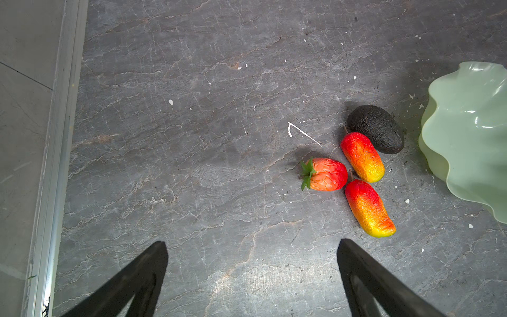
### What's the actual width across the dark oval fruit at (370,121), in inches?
2.0 inches

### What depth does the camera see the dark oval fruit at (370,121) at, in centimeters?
28.5 centimeters

